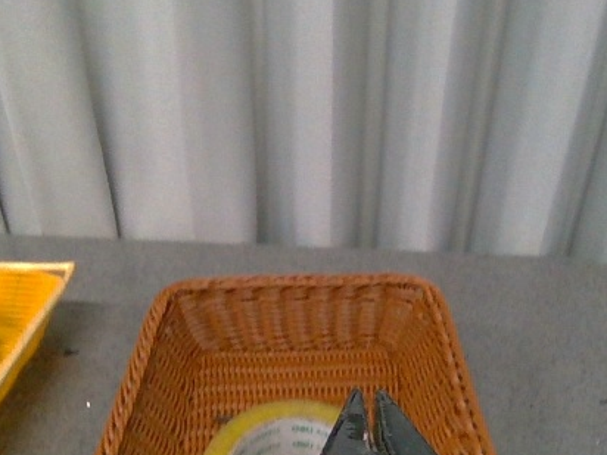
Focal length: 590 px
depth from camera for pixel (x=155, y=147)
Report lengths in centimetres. 65.5
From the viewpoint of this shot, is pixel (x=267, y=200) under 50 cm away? no
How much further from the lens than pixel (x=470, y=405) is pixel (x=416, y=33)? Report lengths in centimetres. 22.9
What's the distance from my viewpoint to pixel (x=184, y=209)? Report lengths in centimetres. 69.2
